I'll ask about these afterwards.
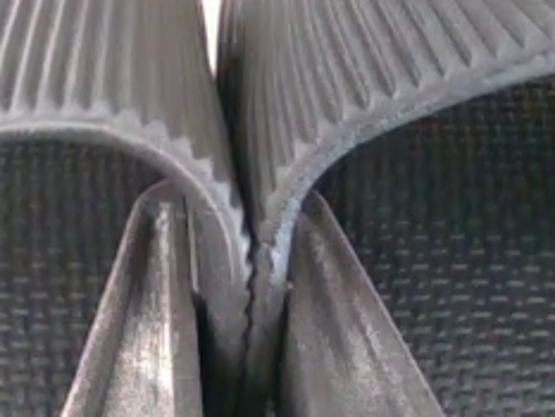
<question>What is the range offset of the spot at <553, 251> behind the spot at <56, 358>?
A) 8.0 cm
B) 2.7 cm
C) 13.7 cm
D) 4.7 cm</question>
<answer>B) 2.7 cm</answer>
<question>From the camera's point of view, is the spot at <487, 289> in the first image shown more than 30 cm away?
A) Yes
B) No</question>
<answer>B) No</answer>
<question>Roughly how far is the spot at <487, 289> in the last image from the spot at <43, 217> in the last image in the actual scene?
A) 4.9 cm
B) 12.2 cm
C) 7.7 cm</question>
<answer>C) 7.7 cm</answer>
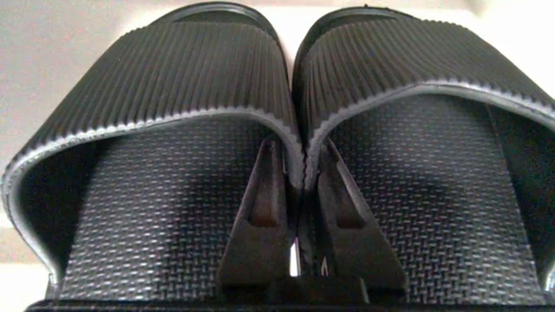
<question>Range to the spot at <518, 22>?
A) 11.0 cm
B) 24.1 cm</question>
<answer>B) 24.1 cm</answer>
